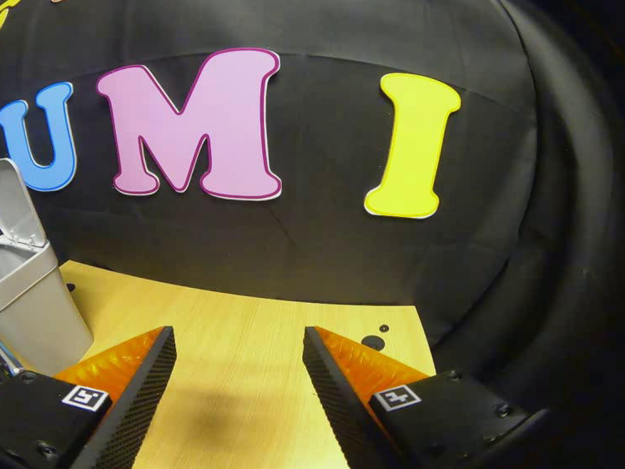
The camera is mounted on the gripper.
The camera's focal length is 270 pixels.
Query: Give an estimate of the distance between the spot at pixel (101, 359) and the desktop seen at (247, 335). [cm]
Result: Looks like 53.9 cm.
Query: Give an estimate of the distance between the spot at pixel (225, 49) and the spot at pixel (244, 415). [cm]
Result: Looks like 77.7 cm.
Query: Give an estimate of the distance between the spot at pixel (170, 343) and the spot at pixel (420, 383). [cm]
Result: Looks like 12.9 cm.
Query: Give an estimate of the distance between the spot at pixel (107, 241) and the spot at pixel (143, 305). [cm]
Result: Looks like 24.5 cm.
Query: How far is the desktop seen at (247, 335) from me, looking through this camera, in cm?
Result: Maybe 57.9 cm.
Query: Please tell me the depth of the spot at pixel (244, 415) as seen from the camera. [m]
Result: Depth: 0.386 m.
